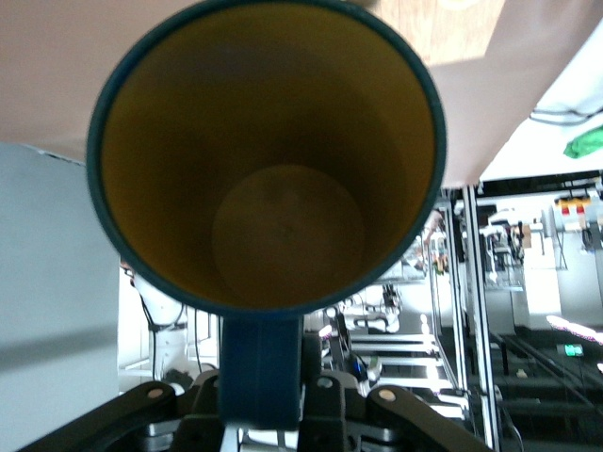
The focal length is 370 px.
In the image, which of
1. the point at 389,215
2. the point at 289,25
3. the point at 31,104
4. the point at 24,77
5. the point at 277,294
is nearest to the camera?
the point at 289,25

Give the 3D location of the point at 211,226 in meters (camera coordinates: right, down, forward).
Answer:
(-0.040, -0.002, 0.157)

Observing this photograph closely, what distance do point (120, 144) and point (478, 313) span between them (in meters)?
1.681

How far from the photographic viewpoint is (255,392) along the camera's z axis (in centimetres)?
8.6

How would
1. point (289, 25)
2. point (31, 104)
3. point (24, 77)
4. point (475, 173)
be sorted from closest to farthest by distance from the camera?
point (289, 25) < point (24, 77) < point (31, 104) < point (475, 173)

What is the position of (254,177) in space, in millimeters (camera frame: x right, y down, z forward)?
(-22, -24, 165)

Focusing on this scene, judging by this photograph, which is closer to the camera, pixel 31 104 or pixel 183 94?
pixel 183 94

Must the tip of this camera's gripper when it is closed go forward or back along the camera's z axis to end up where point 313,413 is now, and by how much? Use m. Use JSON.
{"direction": "back", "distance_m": 0.068}

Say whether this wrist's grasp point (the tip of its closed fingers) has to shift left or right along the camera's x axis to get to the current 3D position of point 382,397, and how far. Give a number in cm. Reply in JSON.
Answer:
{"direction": "right", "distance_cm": 3.4}

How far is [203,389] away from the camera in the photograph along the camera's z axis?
0.115 metres

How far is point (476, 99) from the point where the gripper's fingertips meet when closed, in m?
0.776

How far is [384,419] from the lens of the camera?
0.103m

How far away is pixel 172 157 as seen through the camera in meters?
0.117

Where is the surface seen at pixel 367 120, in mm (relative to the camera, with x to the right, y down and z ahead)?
(20, -34, 112)

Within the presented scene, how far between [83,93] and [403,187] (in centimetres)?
74.2

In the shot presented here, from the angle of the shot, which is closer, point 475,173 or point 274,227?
point 274,227

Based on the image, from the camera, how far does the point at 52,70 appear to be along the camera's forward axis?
1.912 feet

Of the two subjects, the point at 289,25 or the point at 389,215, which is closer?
the point at 289,25

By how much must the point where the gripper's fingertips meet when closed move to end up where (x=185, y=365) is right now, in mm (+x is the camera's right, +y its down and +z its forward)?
(-333, 329, 881)

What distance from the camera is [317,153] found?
0.494ft

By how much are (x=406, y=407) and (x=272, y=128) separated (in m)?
0.105

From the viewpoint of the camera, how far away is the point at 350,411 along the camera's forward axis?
0.363 feet

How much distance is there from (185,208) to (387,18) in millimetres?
472

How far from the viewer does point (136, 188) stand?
0.099 m

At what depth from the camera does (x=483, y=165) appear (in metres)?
1.265

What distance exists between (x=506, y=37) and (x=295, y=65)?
60.1 centimetres
